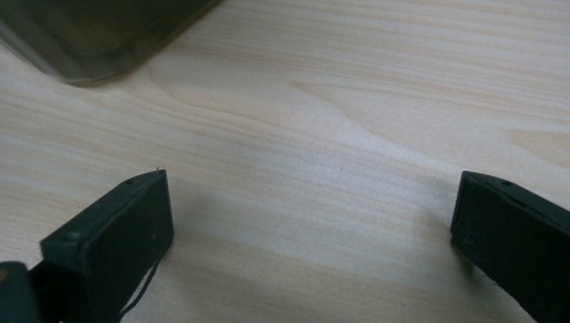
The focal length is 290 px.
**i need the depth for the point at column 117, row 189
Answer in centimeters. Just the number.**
7.1

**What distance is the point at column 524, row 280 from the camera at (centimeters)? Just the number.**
6.6

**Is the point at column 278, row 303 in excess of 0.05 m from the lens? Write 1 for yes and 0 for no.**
1

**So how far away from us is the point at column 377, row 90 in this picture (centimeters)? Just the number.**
12.5

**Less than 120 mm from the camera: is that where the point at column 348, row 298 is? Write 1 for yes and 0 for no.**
1

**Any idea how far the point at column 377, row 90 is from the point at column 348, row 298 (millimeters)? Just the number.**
83

